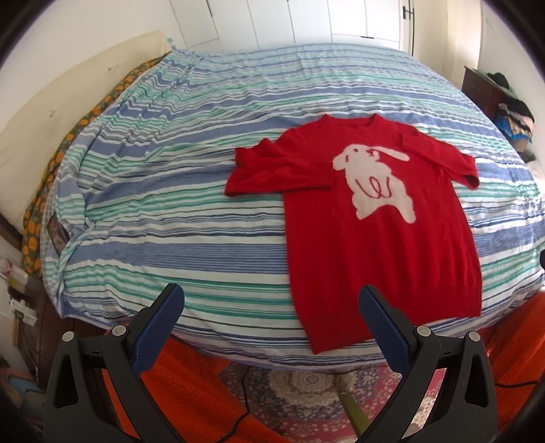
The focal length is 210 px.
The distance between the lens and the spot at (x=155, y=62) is 0.825 metres.
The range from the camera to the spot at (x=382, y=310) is 0.082 metres.
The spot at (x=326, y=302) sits 0.251 metres from the camera.
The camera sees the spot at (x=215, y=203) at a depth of 0.387 metres.
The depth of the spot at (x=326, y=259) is 0.281 metres.
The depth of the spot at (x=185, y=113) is 0.653 metres.
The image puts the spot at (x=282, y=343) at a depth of 0.245 metres.
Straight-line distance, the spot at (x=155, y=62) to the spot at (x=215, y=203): 1.171 metres.
